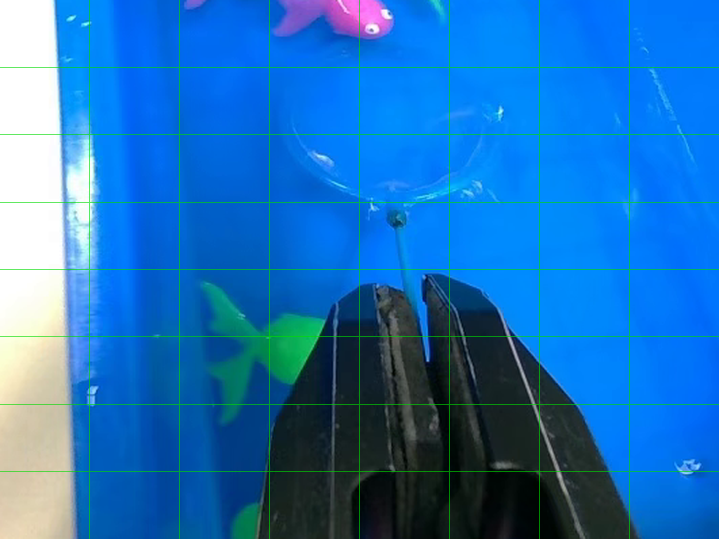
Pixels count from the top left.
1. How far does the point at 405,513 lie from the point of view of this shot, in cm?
Maybe 6.2 cm.
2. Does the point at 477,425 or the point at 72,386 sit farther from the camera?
It would be the point at 72,386.
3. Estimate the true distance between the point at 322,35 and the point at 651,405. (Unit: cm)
16.3 cm
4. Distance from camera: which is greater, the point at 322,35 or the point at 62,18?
The point at 322,35, it's more distant.
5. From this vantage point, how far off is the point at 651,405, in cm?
It's about 16.6 cm away.
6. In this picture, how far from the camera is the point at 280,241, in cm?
Depth: 15.9 cm.
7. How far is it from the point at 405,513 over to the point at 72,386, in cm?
My estimate is 5.4 cm.
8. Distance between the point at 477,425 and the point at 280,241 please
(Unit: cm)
It's about 10.7 cm.
